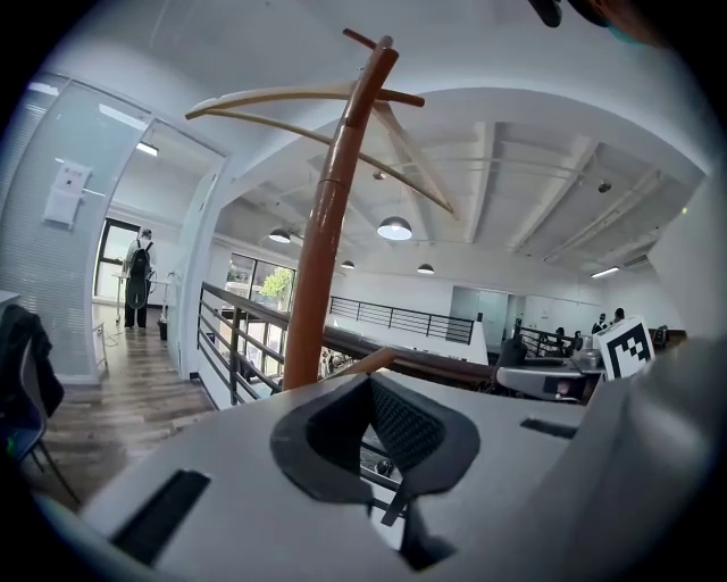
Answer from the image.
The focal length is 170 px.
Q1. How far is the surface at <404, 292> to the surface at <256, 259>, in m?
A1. 5.227

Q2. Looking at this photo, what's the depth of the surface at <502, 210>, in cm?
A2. 337.5

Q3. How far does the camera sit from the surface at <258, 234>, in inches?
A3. 175.6

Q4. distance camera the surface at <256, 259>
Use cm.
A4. 488.8

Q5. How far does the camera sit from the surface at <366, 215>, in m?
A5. 4.524

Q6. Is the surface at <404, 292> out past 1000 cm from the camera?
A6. no

